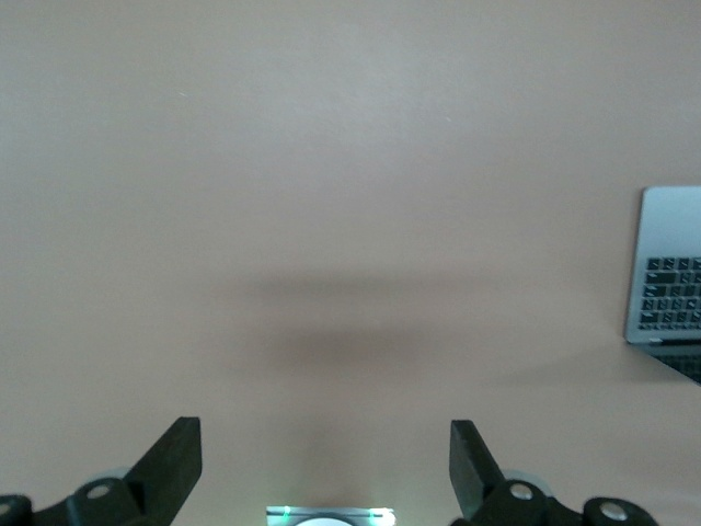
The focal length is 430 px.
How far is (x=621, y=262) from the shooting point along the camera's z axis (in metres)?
0.556

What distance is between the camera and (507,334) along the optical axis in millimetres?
580

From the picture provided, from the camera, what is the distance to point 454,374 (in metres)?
0.593

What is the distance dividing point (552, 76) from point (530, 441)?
0.495 m

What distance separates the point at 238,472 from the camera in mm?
634

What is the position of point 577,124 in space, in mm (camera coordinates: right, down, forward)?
(276, -177, 520)

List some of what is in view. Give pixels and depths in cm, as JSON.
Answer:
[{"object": "laptop", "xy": [668, 275], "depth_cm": 55.5}]

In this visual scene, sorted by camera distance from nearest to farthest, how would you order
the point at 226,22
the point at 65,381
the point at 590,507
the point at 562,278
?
the point at 590,507 < the point at 226,22 < the point at 562,278 < the point at 65,381

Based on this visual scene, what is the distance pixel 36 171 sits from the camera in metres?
0.540

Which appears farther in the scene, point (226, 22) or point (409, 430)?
point (409, 430)

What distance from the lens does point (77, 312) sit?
0.582m

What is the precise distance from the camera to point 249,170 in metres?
0.537

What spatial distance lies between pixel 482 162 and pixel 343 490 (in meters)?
0.511

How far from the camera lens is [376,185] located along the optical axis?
0.539 metres

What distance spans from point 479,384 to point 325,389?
216mm

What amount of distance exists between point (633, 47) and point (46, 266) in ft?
2.606

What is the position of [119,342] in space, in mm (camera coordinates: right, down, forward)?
(-328, 105, 591)

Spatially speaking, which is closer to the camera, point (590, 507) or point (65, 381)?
point (590, 507)
